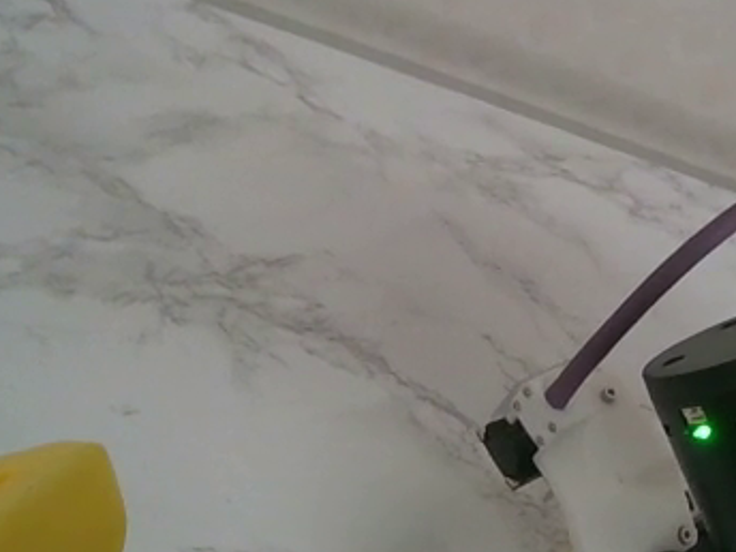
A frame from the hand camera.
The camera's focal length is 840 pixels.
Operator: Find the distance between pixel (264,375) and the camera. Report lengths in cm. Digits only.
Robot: 40.6
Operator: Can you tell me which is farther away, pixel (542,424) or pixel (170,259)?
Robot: pixel (170,259)
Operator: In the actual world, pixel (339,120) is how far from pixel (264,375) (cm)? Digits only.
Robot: 18.1
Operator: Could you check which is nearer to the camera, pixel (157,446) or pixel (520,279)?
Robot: pixel (157,446)
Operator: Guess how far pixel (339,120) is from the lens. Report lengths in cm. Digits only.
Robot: 51.5
